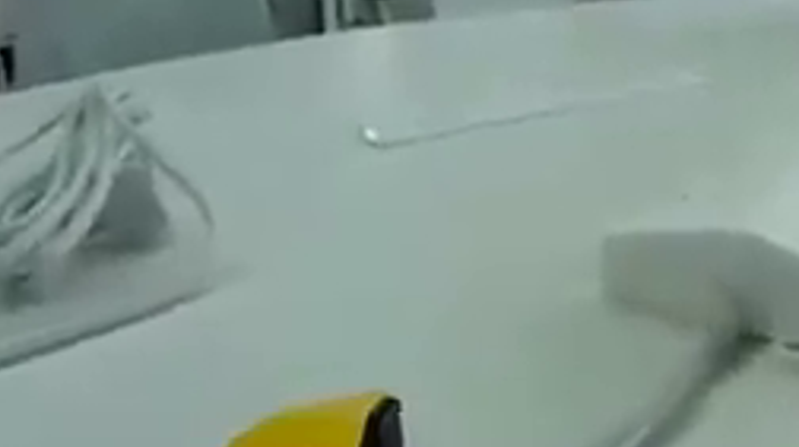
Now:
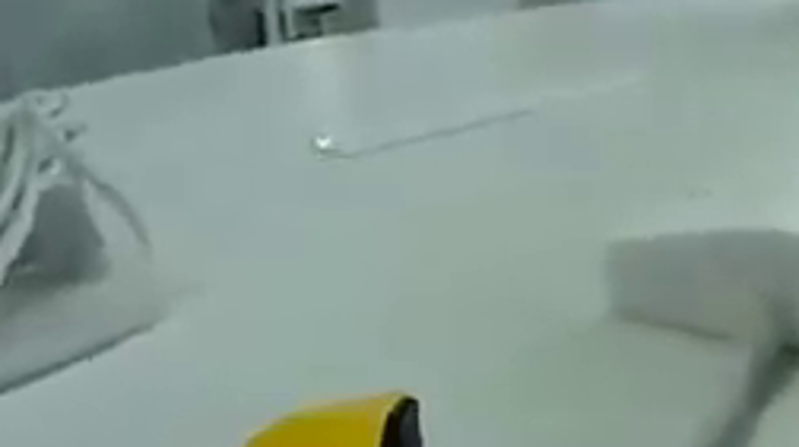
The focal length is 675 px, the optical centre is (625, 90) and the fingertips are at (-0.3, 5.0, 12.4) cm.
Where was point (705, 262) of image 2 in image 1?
[680, 259]
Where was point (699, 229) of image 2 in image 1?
[676, 229]
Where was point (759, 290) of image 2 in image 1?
[726, 285]
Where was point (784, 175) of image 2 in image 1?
[765, 183]
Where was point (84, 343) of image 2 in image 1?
[146, 306]
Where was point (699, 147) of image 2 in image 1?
[713, 151]
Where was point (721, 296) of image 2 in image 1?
[694, 289]
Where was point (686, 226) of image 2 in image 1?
[666, 225]
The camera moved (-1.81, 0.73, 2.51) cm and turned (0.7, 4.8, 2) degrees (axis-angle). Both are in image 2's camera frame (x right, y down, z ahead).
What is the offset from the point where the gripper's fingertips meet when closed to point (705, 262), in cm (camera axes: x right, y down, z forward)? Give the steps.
Match in image 1: (680, 259)
Lens distortion: small
Corrected for the turn = (680, 259) rotated by (-0.7, -4.8, -2) degrees = (629, 266)
Disparity in x = 629 − 705 = -76 px
Pixels from centre = 629 − 625 = 4 px
Depth = (focal length × move right − pixels from centre × move ahead) / disparity = (675 × (-1.81) − 4 × 2.51) / (-76) = (-1221.75 − 10.04) / (-76) = -1231.79 / (-76) = 16.2 cm
Right of the camera = (x − centre x) × depth / focal length = (705 − 625) × 16.2 / 675 = 1.9 cm
Down from the camera = (y − centre y) × depth / focal length = (262 − 90) × 16.2 / 675 = 4.1 cm
From the fingertips = (right, down, depth) − fingertips = (1.9, 4.1, 16.2) − (-0.3, 5.0, 12.4) = (2.2, -0.9, 3.8) cm
Between the fingers? no
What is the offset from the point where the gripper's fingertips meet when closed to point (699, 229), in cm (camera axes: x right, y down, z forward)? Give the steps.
Match in image 1: (676, 229)
Lens distortion: small
Corrected for the turn = (676, 229) rotated by (-0.7, -4.8, -2) degrees = (624, 236)
Disparity in x = 624 − 699 = -75 px
Pixels from centre = 624 − 625 = -1 px
Depth = (focal length × move right − pixels from centre × move ahead) / disparity = (675 × (-1.81) − (-1) × 2.51) / (-75) = (-1221.75 − (-2.51)) / (-75) = -1219.24 / (-75) = 16.3 cm
Right of the camera = (x − centre x) × depth / focal length = (699 − 625) × 16.3 / 675 = 1.8 cm
Down from the camera = (y − centre y) × depth / focal length = (229 − 90) × 16.3 / 675 = 3.4 cm
From the fingertips = (right, down, depth) − fingertips = (1.8, 3.4, 16.3) − (-0.3, 5.0, 12.4) = (2.1, -1.6, 3.9) cm
Between the fingers? no
